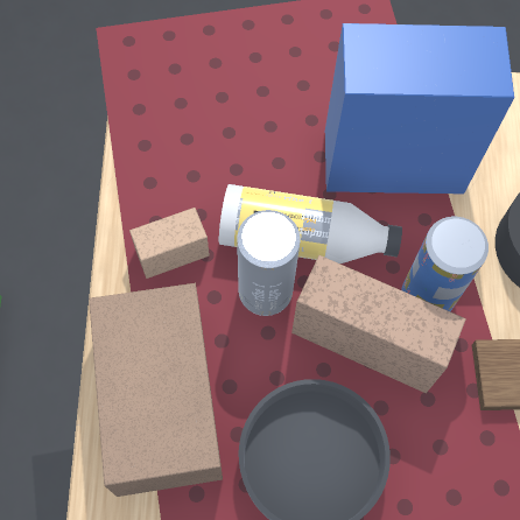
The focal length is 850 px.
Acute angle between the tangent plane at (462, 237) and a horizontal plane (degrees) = 0
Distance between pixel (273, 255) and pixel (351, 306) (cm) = 8
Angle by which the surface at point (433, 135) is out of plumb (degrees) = 0
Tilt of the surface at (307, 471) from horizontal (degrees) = 0
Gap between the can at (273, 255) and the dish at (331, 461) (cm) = 7
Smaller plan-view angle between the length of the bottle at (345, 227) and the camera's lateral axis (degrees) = 9
